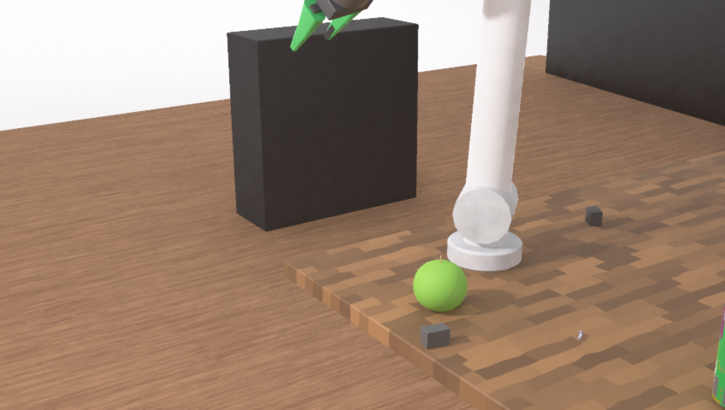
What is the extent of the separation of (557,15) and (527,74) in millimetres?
471

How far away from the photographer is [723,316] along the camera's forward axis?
43.24 inches

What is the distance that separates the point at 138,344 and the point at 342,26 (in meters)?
1.643

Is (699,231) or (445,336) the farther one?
(699,231)

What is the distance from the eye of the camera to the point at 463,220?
1505 millimetres

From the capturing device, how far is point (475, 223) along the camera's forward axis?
150.1 cm

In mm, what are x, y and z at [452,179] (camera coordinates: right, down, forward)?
(430, -120, 4377)

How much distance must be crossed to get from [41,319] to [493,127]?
2.046 metres

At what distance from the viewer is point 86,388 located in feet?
8.483

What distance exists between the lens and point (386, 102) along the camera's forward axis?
3.892 m

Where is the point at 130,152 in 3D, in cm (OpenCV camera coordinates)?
(-123.0, -27.9, 486.1)

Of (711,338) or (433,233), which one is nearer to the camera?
(711,338)

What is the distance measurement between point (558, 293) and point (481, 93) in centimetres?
33.7

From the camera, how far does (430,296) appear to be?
1.344 meters

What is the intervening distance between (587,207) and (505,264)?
30.0 centimetres

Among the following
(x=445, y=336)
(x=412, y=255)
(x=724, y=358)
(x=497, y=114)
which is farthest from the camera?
(x=412, y=255)

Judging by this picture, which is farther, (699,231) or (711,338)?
(699,231)

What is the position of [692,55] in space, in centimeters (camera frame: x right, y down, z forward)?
(195.7, -89.1, 544.8)

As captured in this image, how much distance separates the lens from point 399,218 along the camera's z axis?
3.880 m

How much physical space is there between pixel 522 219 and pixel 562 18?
16.693 ft

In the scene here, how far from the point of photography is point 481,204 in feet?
4.881

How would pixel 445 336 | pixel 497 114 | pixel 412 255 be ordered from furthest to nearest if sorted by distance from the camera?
pixel 412 255 → pixel 497 114 → pixel 445 336

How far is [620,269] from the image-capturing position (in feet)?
5.001
